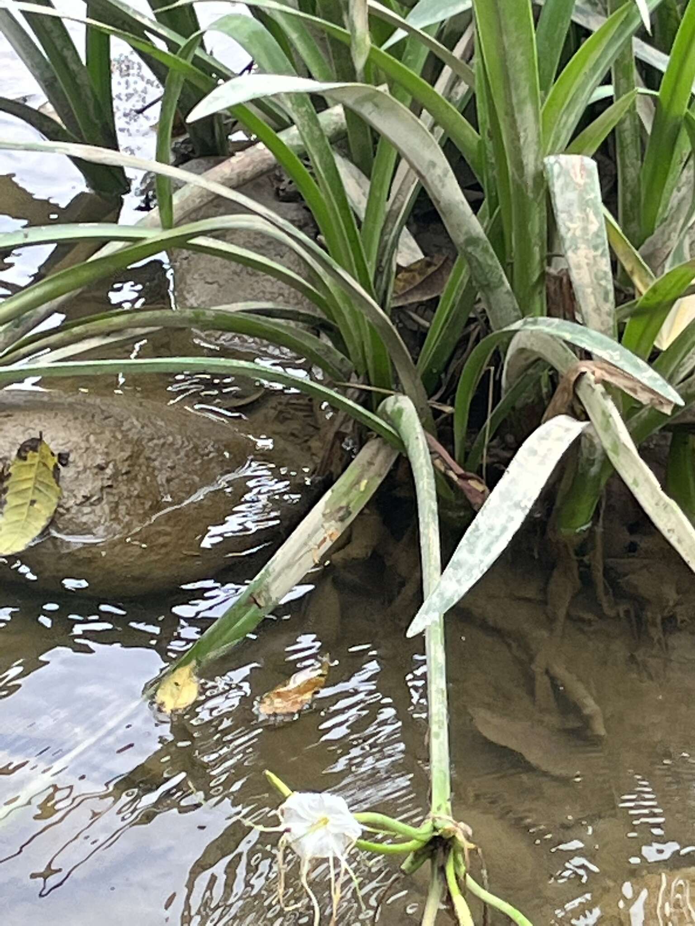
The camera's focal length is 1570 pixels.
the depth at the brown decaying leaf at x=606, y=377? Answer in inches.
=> Approximately 60.7 in
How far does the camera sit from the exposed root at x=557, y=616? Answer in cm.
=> Approximately 182.9 cm
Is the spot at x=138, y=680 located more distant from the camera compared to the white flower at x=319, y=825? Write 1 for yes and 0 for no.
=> 1
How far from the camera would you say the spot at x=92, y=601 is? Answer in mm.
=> Approximately 1849 mm
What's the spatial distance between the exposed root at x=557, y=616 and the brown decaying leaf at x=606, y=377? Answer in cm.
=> Approximately 39.0 cm
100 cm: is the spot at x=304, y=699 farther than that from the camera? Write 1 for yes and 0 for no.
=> 1
